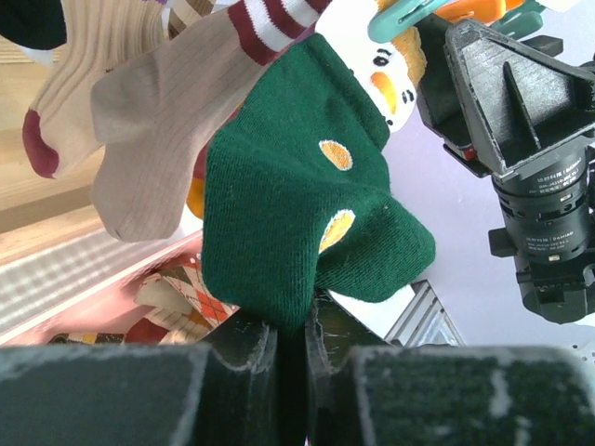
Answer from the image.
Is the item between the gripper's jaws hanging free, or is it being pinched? being pinched
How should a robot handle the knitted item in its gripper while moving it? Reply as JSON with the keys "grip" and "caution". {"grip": "pinch the soft fabric firmly enough that it doesn't slip", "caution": "keep the loose ends from snagging on nearby things"}
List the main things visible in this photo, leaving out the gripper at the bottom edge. socks, a clip, a black mechanical device
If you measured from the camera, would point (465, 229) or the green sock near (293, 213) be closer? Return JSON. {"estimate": "green sock near (293, 213)"}
